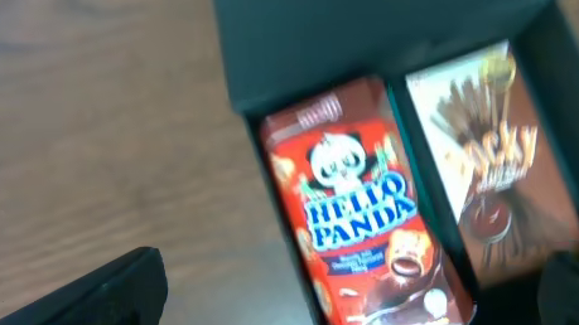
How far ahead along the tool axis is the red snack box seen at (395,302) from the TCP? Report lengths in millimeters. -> 77
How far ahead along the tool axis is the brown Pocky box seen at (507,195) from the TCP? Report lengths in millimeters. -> 152
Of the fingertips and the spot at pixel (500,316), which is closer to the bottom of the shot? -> the spot at pixel (500,316)
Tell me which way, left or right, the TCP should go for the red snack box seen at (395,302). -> right
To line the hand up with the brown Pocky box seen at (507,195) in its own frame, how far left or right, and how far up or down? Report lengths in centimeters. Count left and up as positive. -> [-10.5, -8.8]
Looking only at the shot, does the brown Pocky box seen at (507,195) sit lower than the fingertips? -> no
